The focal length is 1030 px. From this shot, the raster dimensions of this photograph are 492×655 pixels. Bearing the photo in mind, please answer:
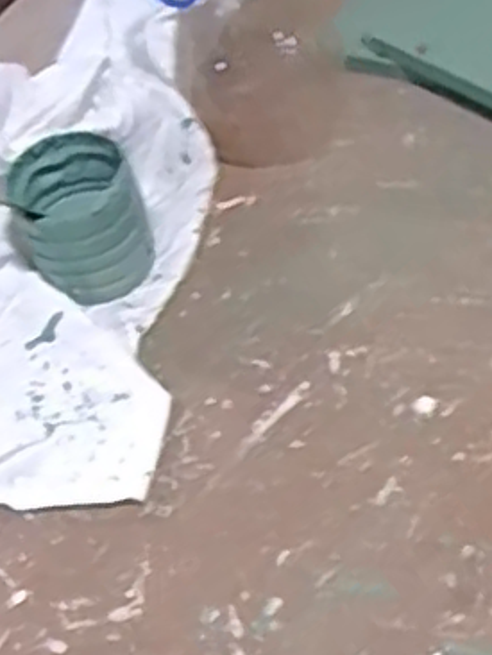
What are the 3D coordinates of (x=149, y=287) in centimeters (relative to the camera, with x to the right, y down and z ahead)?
(-5.2, -2.1, 58.4)

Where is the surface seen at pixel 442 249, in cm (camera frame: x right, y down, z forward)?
(10.8, -4.2, 56.5)

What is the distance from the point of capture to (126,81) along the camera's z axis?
0.61m

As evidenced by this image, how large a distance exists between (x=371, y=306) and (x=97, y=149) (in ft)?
0.55

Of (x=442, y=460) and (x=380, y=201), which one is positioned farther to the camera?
(x=380, y=201)

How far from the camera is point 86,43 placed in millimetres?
643

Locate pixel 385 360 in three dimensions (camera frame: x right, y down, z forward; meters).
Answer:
(0.072, 0.017, 0.532)

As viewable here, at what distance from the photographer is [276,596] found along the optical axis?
1.497ft

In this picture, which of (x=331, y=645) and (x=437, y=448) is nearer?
(x=331, y=645)

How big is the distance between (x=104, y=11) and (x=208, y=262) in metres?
0.17

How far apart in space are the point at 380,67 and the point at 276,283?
162 millimetres

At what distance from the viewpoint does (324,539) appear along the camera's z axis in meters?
0.47

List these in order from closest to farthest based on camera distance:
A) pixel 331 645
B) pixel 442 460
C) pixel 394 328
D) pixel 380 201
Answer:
pixel 331 645, pixel 442 460, pixel 394 328, pixel 380 201

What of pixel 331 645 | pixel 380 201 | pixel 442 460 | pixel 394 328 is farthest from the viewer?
pixel 380 201

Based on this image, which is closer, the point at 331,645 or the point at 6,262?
the point at 331,645

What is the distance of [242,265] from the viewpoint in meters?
0.59

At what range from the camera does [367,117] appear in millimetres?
637

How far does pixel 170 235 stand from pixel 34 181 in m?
0.08

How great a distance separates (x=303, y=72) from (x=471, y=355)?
216mm

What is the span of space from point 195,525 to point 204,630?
0.05 metres

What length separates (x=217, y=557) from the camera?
0.47 metres

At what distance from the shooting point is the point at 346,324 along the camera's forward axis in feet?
1.80

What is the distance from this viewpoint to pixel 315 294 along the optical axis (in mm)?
564
